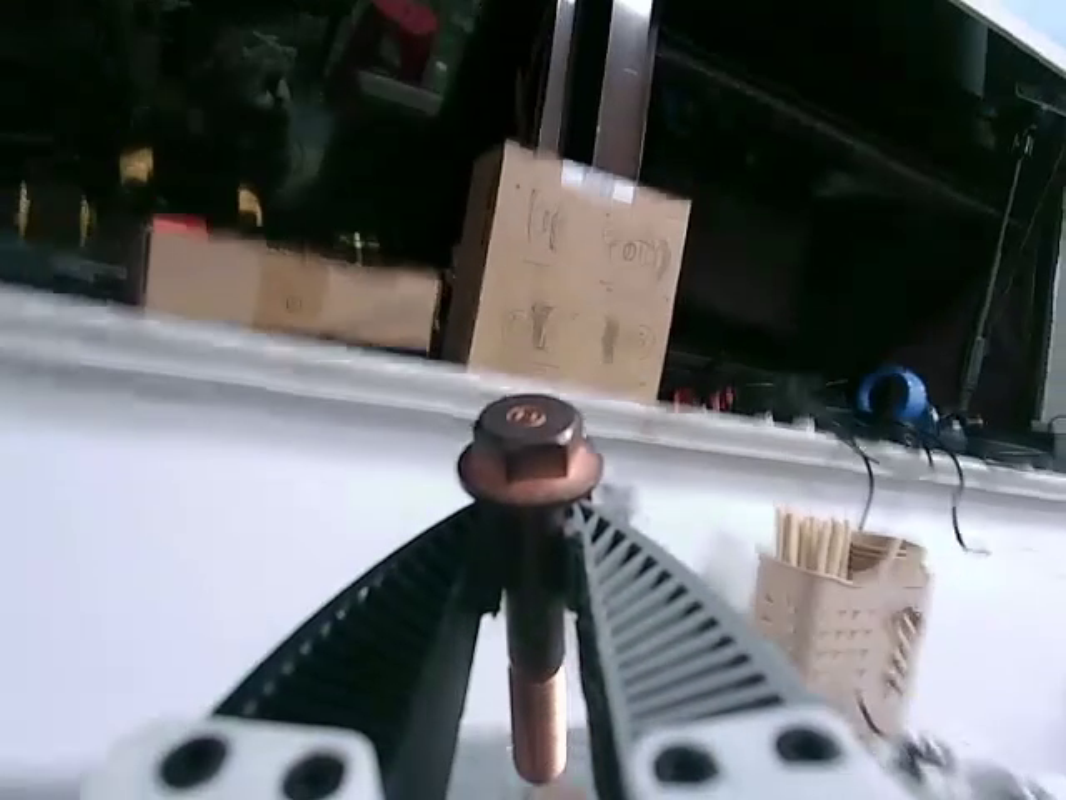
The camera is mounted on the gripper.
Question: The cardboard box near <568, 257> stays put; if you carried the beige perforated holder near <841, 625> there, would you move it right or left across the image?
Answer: left

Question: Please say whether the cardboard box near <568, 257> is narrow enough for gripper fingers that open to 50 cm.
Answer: yes

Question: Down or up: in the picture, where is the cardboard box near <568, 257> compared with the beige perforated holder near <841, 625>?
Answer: up

